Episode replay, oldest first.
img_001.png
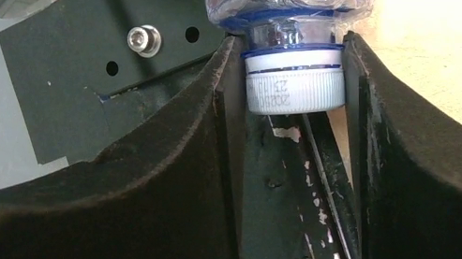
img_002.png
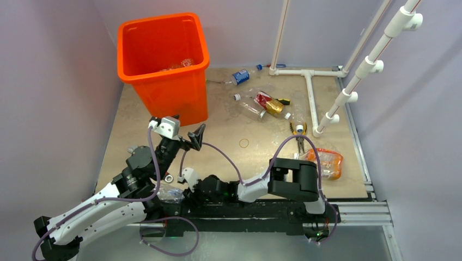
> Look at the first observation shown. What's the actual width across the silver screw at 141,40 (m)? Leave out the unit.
0.015
